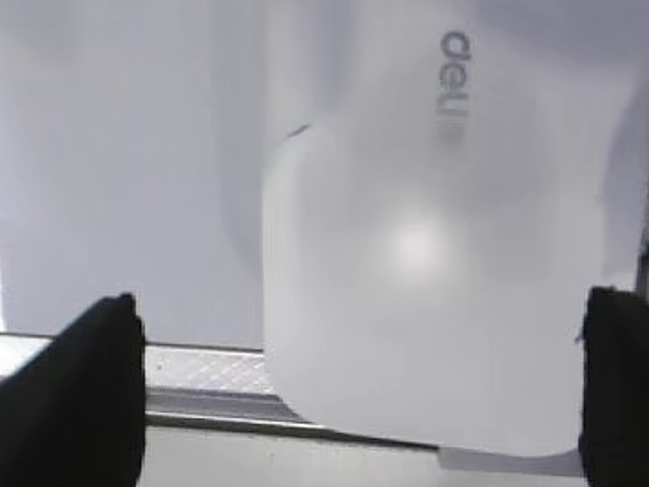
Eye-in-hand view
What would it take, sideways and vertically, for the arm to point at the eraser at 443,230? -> 1.5 cm right / 0.3 cm up
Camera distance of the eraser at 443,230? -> ~14.6 cm
